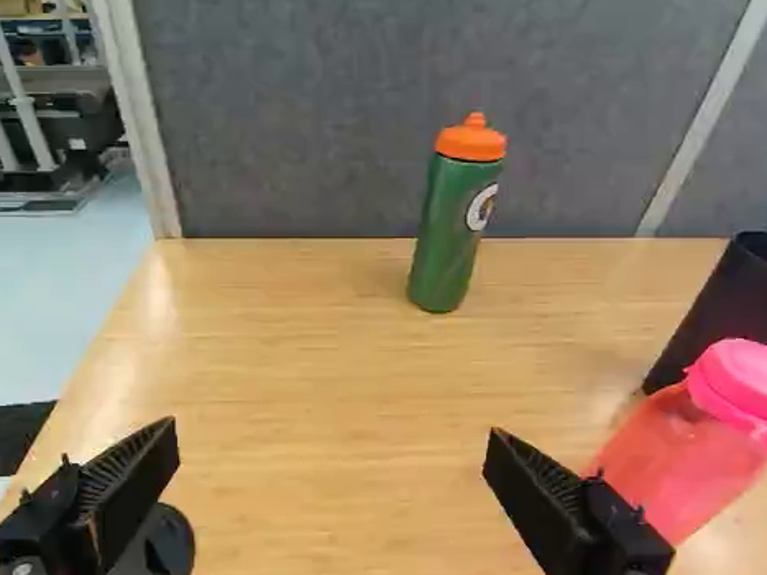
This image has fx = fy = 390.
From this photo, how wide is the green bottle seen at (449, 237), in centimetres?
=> approx. 7.4 cm
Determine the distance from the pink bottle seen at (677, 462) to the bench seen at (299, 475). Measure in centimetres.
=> approx. 25.1 cm
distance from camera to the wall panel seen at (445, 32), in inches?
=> approx. 20.2 in
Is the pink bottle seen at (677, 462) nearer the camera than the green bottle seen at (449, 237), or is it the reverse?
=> the pink bottle
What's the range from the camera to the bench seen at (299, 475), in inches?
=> approx. 12.8 in
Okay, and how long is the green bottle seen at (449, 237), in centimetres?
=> approx. 22.2 cm
